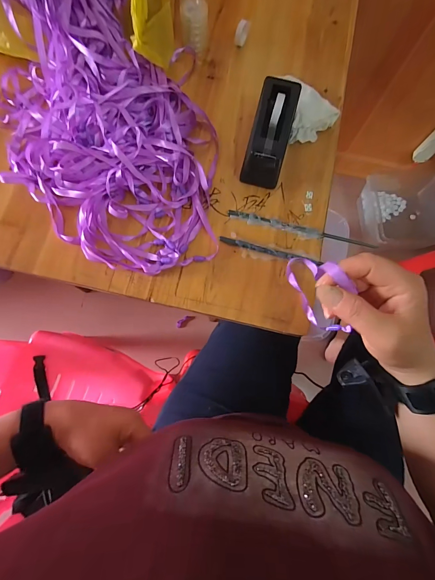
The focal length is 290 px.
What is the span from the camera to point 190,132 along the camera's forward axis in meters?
0.483

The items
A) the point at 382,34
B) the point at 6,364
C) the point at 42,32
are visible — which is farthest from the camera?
the point at 382,34

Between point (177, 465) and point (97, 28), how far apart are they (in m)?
0.586

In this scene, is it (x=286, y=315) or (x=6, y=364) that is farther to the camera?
(x=6, y=364)

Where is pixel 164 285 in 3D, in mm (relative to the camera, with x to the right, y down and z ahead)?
(-78, -6, 427)

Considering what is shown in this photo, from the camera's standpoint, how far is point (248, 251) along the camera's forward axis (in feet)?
1.441

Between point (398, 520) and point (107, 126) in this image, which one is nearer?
point (398, 520)

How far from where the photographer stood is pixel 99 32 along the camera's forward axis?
432 millimetres

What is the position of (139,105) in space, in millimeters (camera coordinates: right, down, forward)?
(-120, -284, 442)

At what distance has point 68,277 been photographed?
424 millimetres

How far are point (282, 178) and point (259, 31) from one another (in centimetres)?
32.3

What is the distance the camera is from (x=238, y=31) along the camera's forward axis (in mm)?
522

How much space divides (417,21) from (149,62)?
31.98 inches

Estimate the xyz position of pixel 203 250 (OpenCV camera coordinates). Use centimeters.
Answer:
(-2.1, -6.1, 43.9)

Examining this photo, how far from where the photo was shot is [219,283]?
0.426 meters

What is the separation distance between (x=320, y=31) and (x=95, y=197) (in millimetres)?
551

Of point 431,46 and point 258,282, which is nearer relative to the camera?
point 258,282

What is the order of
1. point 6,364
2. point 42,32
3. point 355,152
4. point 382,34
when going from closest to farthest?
point 42,32, point 6,364, point 382,34, point 355,152

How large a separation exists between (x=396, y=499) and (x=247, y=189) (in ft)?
1.373

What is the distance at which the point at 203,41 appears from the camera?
0.529 m

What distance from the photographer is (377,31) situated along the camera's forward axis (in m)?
0.862

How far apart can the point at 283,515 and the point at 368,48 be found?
4.039 ft

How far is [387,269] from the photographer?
0.227 meters
